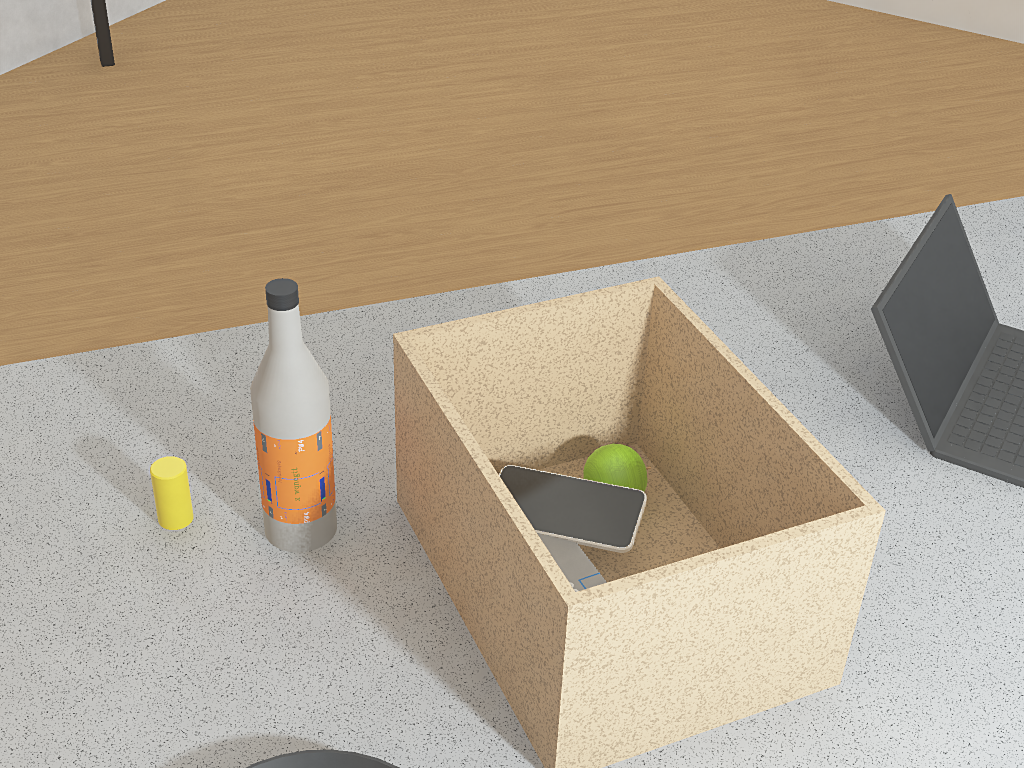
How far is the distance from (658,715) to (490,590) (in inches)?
7.28

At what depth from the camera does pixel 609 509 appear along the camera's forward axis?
4.558ft

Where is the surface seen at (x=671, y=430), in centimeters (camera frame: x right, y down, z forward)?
(17.3, 5.0, 147.6)

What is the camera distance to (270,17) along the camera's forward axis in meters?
4.25

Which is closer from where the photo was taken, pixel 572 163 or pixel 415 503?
pixel 415 503

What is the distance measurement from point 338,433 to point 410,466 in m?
0.20

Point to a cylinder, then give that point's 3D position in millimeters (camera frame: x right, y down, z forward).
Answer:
(171,493), at (-350, 112, 1399)

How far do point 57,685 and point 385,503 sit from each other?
0.39m

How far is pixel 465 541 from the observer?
127.4 cm

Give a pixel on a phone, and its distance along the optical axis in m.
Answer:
(577, 507), 1.395 m

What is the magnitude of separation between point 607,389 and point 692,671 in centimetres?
40.5

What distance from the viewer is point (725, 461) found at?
1378mm

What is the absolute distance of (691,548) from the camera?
56.27 inches

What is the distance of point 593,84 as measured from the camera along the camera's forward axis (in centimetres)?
392.2

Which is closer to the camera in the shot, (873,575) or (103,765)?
(103,765)

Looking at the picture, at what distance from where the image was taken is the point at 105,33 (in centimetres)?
385.3

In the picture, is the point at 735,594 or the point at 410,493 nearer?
the point at 735,594

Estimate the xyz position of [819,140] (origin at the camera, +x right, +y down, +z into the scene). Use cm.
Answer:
(83.0, -65.7, 367.9)

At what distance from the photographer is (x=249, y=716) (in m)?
1.24
